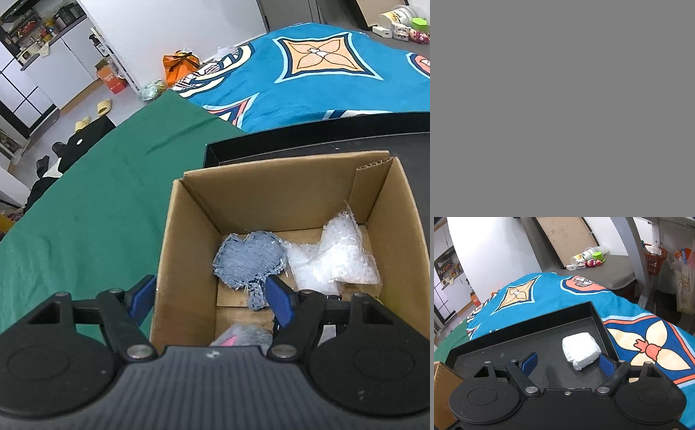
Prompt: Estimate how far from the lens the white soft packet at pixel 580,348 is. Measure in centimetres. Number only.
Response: 13.6

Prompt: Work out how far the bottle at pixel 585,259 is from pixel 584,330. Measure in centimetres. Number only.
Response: 45.8

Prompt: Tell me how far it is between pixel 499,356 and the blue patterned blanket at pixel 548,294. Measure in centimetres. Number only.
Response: 19.7

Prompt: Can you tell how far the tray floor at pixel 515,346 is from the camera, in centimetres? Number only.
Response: 19.8

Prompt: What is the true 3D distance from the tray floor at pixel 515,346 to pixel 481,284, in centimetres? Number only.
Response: 128.0

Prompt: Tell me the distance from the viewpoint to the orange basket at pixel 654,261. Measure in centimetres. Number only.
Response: 27.4

